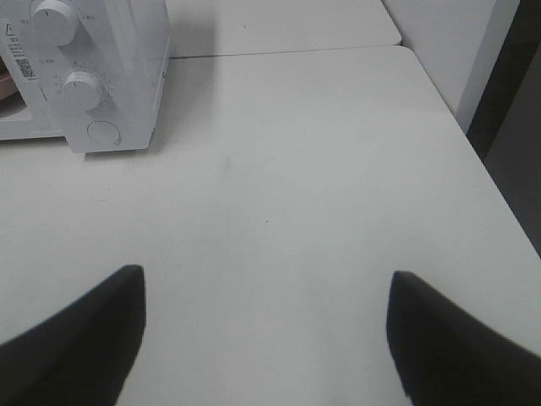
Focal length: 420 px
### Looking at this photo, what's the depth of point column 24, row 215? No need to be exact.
Its depth is about 465 millimetres.

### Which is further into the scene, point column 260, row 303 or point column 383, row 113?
Point column 383, row 113 sits farther back.

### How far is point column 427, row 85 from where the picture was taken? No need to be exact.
It's roughly 617 millimetres from the lens.

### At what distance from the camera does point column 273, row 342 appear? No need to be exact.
Estimated at 358 millimetres.

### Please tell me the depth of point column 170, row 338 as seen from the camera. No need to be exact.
364 millimetres from the camera.

